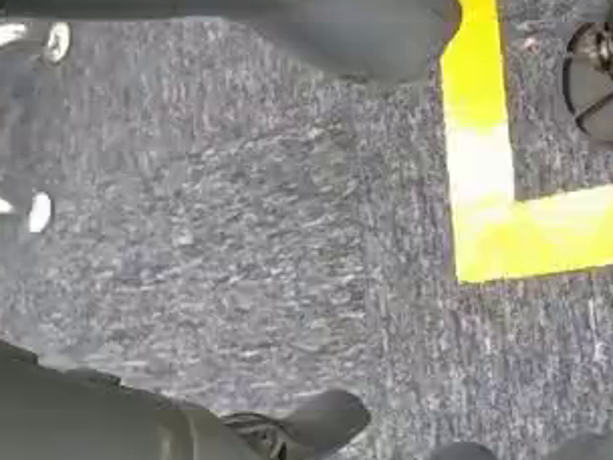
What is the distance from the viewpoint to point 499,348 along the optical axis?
2.352 ft

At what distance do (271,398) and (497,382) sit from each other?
25.2 cm

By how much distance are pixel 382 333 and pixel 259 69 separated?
0.322 metres

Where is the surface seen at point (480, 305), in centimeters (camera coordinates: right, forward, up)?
(15.0, 73.3, -6.5)

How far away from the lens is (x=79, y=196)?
1.107m

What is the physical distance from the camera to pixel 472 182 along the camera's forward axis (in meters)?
0.753

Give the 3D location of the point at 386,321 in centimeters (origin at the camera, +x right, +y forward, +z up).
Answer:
(7.5, 79.7, -8.4)

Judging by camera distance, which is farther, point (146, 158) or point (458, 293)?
point (146, 158)

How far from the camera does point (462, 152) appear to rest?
76.4cm

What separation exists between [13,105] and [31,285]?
0.247m

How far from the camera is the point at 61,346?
1.095 metres

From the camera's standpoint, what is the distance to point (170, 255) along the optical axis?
3.262ft

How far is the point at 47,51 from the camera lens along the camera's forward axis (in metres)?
1.189

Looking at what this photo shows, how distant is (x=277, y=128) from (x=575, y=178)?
34.0cm

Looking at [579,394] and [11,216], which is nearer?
[579,394]

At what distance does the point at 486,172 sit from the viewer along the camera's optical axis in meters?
0.745

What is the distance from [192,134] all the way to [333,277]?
25.8 centimetres

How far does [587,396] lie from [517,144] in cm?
21.9

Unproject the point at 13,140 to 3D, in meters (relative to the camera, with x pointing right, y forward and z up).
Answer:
(-0.371, 1.212, 0.117)

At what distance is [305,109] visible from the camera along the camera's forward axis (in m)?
0.892
